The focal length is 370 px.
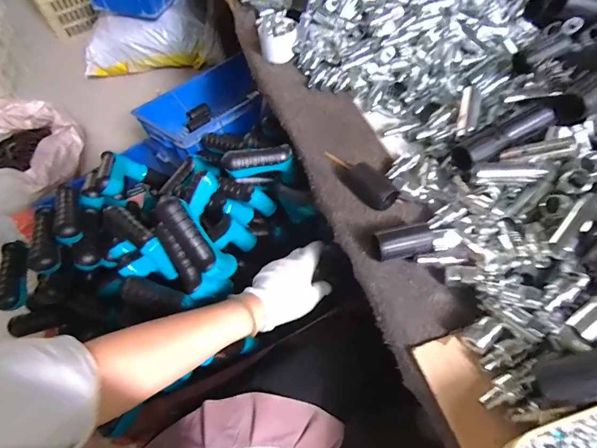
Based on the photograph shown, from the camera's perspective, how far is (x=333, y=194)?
0.48 metres

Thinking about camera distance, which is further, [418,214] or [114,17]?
[114,17]

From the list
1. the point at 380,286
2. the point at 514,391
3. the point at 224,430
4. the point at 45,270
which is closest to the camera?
the point at 514,391

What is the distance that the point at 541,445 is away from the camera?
0.891ft

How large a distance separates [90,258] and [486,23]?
685mm

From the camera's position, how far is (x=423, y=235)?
40.9 centimetres

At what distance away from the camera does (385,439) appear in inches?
33.15

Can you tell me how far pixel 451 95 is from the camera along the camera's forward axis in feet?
1.69

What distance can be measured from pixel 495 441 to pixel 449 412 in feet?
0.12

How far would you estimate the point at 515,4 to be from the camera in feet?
1.87

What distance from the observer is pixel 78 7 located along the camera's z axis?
1.94m

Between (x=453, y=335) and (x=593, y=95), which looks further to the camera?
(x=593, y=95)

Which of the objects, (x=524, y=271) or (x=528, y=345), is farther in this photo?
(x=524, y=271)

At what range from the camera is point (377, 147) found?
20.59 inches

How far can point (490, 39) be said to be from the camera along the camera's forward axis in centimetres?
54.5

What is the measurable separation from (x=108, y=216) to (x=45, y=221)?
0.08 m

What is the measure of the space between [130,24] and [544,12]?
62.37 inches

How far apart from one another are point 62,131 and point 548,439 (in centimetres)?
132.3

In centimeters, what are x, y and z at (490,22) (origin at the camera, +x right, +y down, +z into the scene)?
(28.5, -29.8, 54.9)

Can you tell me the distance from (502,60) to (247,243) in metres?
0.48

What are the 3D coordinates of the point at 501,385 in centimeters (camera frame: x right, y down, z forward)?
(17.4, 13.8, 31.7)

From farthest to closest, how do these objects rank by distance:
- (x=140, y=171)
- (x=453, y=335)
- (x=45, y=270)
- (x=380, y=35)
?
(x=140, y=171)
(x=380, y=35)
(x=45, y=270)
(x=453, y=335)

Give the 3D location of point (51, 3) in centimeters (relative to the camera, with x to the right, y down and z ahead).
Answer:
(-122.6, -109.2, 180.0)
